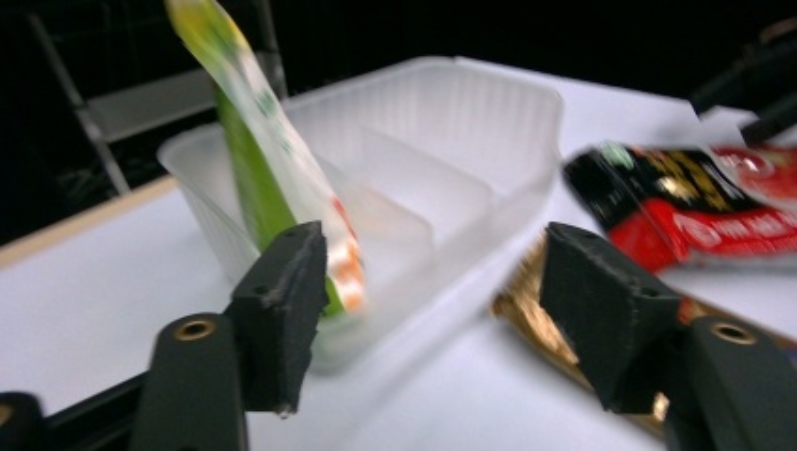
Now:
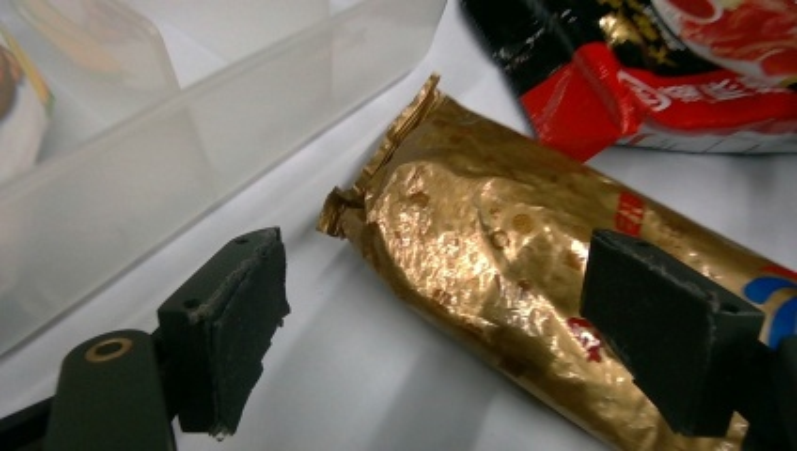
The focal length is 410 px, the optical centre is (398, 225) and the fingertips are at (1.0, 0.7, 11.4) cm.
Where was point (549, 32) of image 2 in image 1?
[624, 192]
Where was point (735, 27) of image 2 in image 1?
[787, 179]
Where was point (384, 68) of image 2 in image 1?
[517, 224]
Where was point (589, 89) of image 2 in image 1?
[652, 228]
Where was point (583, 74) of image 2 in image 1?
[647, 218]
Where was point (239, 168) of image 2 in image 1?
[446, 281]
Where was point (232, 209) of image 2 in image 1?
[438, 304]
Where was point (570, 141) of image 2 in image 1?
[642, 263]
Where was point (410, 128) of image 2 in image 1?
[536, 259]
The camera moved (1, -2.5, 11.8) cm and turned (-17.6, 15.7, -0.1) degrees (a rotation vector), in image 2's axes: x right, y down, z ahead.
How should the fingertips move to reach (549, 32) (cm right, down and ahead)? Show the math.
Match in image 1: (624, 192)
Lens distortion: small
With the camera's turn undone = (624, 192) rotated by (17.6, -15.7, 0.1) degrees = (504, 68)
Parallax in x = 504 - 549 = -45 px
Pixels from centre = 504 - 398 = 106 px
Depth = (focal length × move right - pixels from centre × move ahead) / parallax = (410 × 1 - 106 × 11.8) / (-45) = (410 - 1250.8) / (-45) = -840.8 / (-45) = 18.7 cm
Right of the camera = (x - centre x) × depth / focal length = (549 - 398) × 18.7 / 410 = 6.9 cm
Down from the camera = (y - centre y) × depth / focal length = (32 - 225) × 18.7 / 410 = -8.8 cm
From the fingertips = (right, down, depth) - fingertips = (6.9, -8.8, 18.7) - (1.0, 0.7, 11.4) = (5.9, -9.5, 7.3) cm
If I closed now, would that point be between the fingertips? no
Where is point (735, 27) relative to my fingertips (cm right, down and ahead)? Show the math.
Match in image 1: (787, 179)
Lens distortion: small
With the camera's turn undone = (787, 179) rotated by (17.6, -15.7, 0.1) degrees = (633, 65)
Parallax in x = 633 - 735 = -102 px
Pixels from centre = 633 - 398 = 235 px
Depth = (focal length × move right - pixels from centre × move ahead) / parallax = (410 × 1 - 235 × 11.8) / (-102) = (410 - 2773) / (-102) = -2363 / (-102) = 23.2 cm
Right of the camera ≈ 19.3 cm
Down from the camera ≈ -11.3 cm
From the fingertips = (right, down, depth) - fingertips = (19.3, -11.3, 23.2) - (1.0, 0.7, 11.4) = (18.3, -12.0, 11.8) cm
If I closed now, would that point be between the fingertips? no
